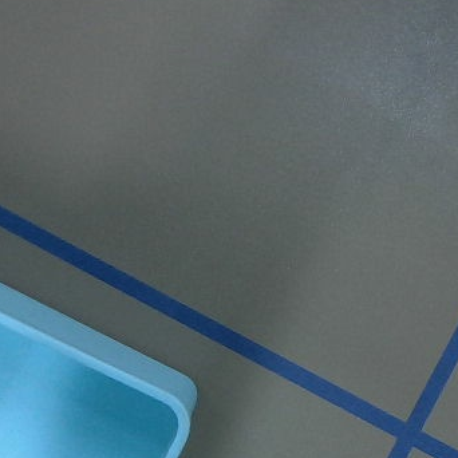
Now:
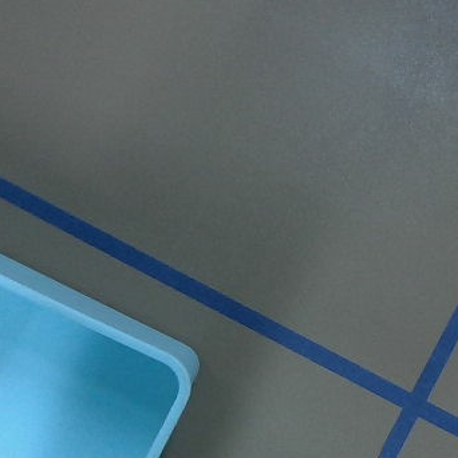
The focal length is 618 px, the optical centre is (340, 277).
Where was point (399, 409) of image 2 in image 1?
[394, 439]
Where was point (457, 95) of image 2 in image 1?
[453, 129]
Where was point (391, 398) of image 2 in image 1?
[387, 428]
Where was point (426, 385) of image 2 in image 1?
[421, 415]
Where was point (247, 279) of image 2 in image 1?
[244, 310]
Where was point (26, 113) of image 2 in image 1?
[26, 144]
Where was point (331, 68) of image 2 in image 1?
[329, 102]
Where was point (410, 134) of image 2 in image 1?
[407, 167]
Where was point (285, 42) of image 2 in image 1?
[284, 75]
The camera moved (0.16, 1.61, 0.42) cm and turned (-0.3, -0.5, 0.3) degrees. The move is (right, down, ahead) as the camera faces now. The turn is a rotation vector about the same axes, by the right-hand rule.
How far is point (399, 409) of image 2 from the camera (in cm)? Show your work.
In image 1: (394, 439)
Lens distortion: small
With the camera's turn undone = (394, 439) rotated by (0.3, 0.5, -0.3) degrees = (400, 435)
Disparity in y = 435 - 409 = 26 px
Pixels from centre = 435 - 277 = 158 px
Depth = (focal length × move down - pixels from centre × move ahead) / disparity = (618 × 1.61 - 158 × 0.42) / 26 = (994.98 - 66.36) / 26 = 928.62 / 26 = 35.7 cm
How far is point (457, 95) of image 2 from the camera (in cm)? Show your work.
In image 1: (453, 129)
Lens distortion: small
With the camera's turn undone = (453, 129) rotated by (0.3, 0.5, -0.3) degrees = (458, 125)
Disparity in y = 125 - 95 = 30 px
Pixels from centre = 125 - 277 = -152 px
Depth = (focal length × move down - pixels from centre × move ahead) / disparity = (618 × 1.61 - (-152) × 0.42) / 30 = (994.98 - (-63.84)) / 30 = 1058.82 / 30 = 35.3 cm
